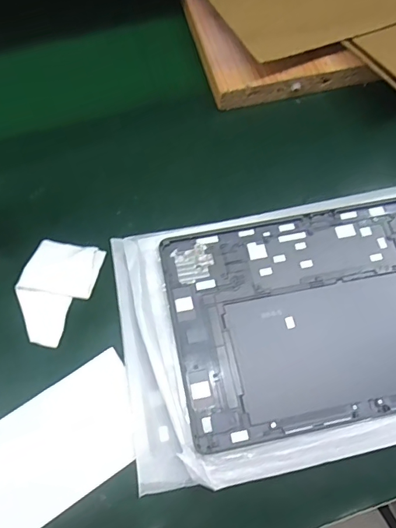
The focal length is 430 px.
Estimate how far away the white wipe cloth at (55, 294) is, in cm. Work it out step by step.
Endpoints: (81, 245), (32, 343)
Real size ≈ 9.1 cm
Size in the image = sqrt((81 - 32)^2 + (343 - 245)^2) = 110 px
Depth = focal length * real size / size in the image = 430 * 9.1 / 110 = 35.6 cm
